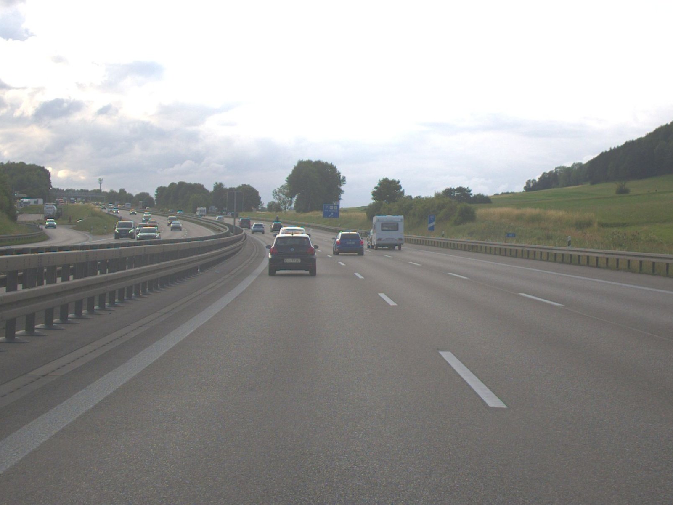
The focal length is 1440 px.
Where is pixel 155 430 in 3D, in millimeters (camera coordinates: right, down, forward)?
(-1451, 1415, 11561)

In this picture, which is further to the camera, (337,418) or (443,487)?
(337,418)

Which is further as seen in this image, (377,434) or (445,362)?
(445,362)

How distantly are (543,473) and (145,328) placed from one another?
1515cm

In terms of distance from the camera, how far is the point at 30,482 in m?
9.04

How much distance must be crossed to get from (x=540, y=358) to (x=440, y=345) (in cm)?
244

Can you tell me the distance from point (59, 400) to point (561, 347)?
9015mm

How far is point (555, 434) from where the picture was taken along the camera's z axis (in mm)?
11283

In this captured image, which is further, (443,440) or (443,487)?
(443,440)

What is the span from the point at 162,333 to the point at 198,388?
8.08 metres

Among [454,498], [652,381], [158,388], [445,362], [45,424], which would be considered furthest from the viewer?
[445,362]

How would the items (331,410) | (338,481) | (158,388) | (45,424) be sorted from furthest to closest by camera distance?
(158,388) → (331,410) → (45,424) → (338,481)

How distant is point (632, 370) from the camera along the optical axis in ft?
55.6

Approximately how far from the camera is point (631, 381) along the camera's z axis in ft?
51.5

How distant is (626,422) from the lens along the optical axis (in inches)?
481

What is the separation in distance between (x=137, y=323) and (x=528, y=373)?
33.2 feet

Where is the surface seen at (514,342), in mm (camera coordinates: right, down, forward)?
(2644, 1321, 21357)

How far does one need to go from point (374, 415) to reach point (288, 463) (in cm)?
273

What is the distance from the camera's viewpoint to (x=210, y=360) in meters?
18.1

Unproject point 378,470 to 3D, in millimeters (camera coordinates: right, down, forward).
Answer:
(285, 1456, 9700)

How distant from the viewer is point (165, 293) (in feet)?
115

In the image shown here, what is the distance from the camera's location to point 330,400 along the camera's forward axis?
13.8m

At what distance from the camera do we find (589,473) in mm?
9555
